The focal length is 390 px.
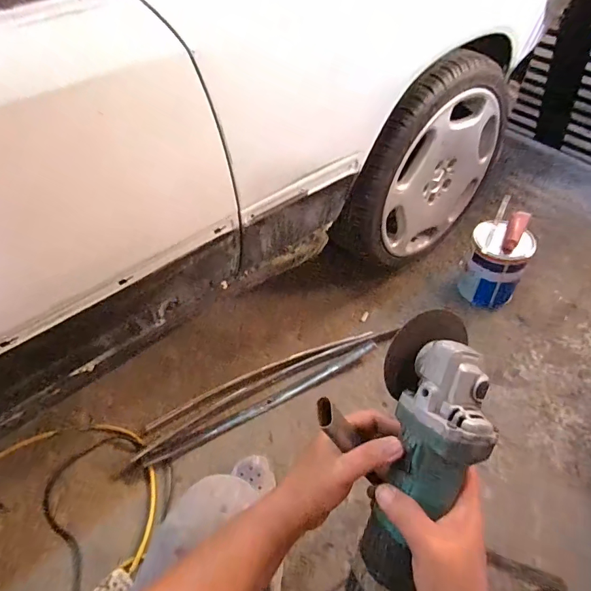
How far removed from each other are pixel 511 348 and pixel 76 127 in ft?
3.865

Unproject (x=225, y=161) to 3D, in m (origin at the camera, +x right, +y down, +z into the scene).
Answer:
(-0.122, -0.232, 0.679)

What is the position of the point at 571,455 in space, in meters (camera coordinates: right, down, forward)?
(0.652, 0.378, 0.928)

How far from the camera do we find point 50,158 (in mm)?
559

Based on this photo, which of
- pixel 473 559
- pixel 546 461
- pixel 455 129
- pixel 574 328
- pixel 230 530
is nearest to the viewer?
pixel 473 559

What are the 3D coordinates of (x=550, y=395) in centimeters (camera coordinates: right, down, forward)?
(68.4, 26.7, 105.1)

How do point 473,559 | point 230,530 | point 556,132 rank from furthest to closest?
point 556,132, point 230,530, point 473,559

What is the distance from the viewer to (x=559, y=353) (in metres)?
1.117

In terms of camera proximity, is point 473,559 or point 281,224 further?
point 281,224

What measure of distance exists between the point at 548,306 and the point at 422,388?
1111 mm

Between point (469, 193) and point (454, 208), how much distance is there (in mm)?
65

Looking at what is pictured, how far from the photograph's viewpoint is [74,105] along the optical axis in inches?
20.68

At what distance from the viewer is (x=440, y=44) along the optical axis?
2.754 feet

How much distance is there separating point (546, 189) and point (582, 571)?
1336mm

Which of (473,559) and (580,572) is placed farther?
(580,572)

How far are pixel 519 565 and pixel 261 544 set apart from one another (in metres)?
0.709

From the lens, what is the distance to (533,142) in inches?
64.51

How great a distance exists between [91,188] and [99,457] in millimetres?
730

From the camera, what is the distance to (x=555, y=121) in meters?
1.616

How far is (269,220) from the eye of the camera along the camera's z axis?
85.2 cm

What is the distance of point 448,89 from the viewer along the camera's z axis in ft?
3.039

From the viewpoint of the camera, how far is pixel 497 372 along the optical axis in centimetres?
109.9

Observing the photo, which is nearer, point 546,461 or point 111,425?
point 546,461
